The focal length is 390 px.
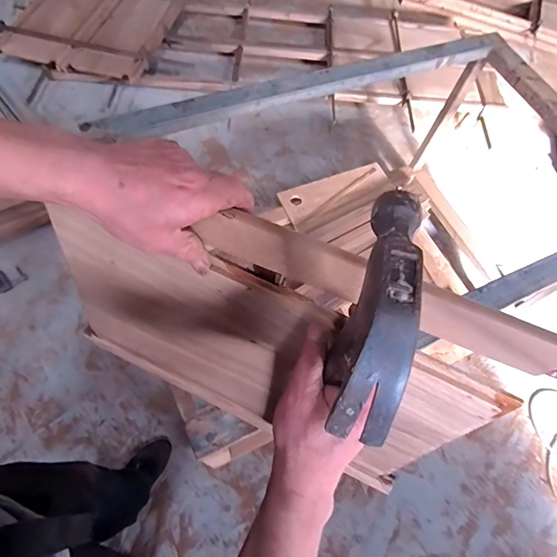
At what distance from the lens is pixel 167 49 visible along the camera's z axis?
6.532 ft

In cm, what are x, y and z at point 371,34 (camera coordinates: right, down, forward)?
(48.1, -126.4, 201.6)

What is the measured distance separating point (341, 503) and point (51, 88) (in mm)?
2047

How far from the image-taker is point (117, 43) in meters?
1.764

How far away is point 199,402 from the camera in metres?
0.596

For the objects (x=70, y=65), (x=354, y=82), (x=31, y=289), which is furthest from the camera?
(x=70, y=65)

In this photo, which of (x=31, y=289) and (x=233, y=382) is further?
(x=31, y=289)

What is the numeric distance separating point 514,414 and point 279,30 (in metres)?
2.185

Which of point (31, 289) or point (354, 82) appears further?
point (31, 289)

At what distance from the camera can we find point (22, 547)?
34.3cm

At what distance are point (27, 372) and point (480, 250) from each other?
5.457 ft

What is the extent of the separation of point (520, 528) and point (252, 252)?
4.464ft

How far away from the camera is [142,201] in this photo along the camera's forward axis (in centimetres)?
27.9

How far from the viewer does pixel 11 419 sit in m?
1.158

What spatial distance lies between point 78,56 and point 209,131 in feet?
2.173

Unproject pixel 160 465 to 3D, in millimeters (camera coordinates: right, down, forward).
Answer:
(-339, 536, 1116)

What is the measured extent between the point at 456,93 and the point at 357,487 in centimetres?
127.0

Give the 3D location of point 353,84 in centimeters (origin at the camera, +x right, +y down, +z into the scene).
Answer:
(18.8, -49.1, 98.2)

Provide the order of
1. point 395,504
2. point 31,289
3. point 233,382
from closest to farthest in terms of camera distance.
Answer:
1. point 233,382
2. point 395,504
3. point 31,289

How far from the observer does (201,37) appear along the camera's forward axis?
6.936 feet

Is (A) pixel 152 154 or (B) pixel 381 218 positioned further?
(A) pixel 152 154

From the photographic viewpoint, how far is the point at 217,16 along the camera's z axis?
2.126 meters

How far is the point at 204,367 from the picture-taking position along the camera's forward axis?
1.649 feet
